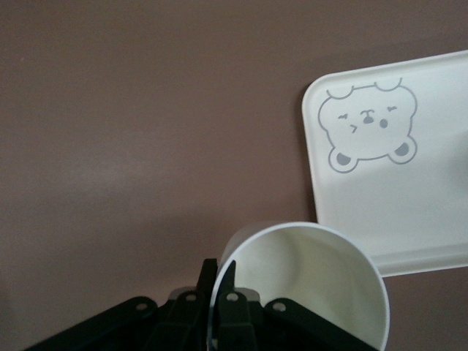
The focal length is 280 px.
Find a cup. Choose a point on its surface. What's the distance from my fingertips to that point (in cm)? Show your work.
Where the fingertips would meet: at (218, 285), depth: about 16.4 cm
Cup: at (304, 262), depth: about 19.1 cm
Ahead = object depth - fingertip depth = 19.1 - 16.4 = 2.7 cm
Right of the fingertips: about 5.6 cm
Down from the fingertips: about -0.5 cm
Total distance = sqrt(ahead^2 + right^2 + down^2) = sqrt(2.7^2 + 5.6^2 + (-0.5)^2) = 6.2 cm
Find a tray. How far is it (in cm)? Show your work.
Pixel: (385, 126)
Edge pixels: (383, 66), (410, 272)
Apparent span = sqrt((410 - 383)^2 + (272 - 66)^2) = 208 px
Actual span: about 22.1 cm
Distance from the camera = focal length * actual span / apparent span = 280 * 22.1 / 208 = 29.8 cm
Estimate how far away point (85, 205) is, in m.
0.326
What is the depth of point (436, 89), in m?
0.292
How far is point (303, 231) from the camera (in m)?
0.176
